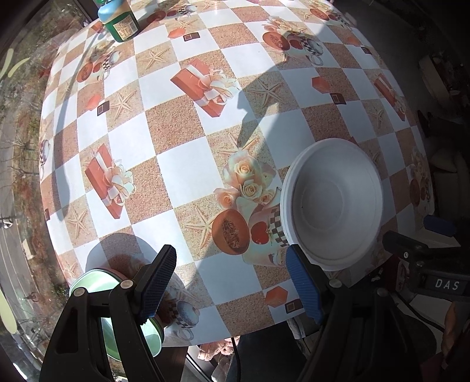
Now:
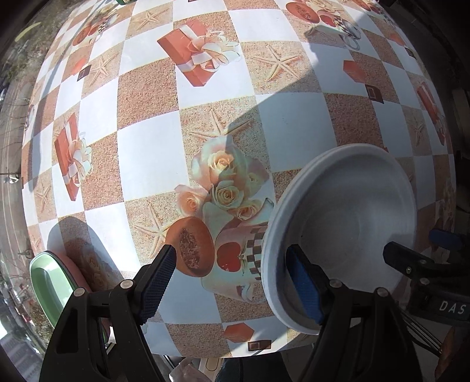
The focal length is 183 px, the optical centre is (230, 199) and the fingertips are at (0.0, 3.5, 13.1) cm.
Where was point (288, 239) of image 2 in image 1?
[294, 211]
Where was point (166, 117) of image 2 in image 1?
[197, 141]
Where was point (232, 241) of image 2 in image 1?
[260, 221]
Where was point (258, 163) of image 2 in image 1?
[267, 165]
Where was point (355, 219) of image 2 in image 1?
[338, 191]
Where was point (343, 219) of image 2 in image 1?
[330, 192]
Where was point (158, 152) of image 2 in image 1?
[196, 167]
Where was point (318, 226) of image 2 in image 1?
[315, 199]
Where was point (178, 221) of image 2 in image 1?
[220, 214]
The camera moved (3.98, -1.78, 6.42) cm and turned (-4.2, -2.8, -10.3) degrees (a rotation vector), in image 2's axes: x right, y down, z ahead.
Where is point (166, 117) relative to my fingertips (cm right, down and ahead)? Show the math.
In image 1: (197, 141)
Lens distortion: too large to triangulate
Estimated depth: about 14.0 cm
Right of the camera: about -5.5 cm
Down from the camera: about -7.1 cm
From the fingertips = (right, down, depth) - fingertips = (-5.5, -7.1, 14.0) - (0.0, 3.5, 13.1) = (-5.5, -10.6, 0.9) cm
Is that point where the fingertips would close? no
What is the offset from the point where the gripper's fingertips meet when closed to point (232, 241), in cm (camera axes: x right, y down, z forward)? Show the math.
In image 1: (260, 221)
Lens distortion: small
With the camera's turn undone = (260, 221) rotated by (4.2, 2.8, 10.3) degrees = (266, 213)
Disparity in x = 266 - 232 = 34 px
Pixels from centre = 266 - 230 = 36 px
Depth = (focal length * move right - pixels from centre * move ahead) / disparity = (183 * 3.98 - 36 * 6.42) / 34 = (728.34 - 231.12) / 34 = 497.22 / 34 = 14.6 cm
Right of the camera = (x - centre x) * depth / focal length = (232 - 230) * 14.6 / 183 = 0.2 cm
Down from the camera = (y - centre y) * depth / focal length = (241 - 199) * 14.6 / 183 = 3.4 cm
From the fingertips = (right, down, depth) - fingertips = (0.2, 3.4, 14.6) - (0.0, 3.5, 13.1) = (0.2, -0.1, 1.5) cm
Is that point where the fingertips would close? maybe
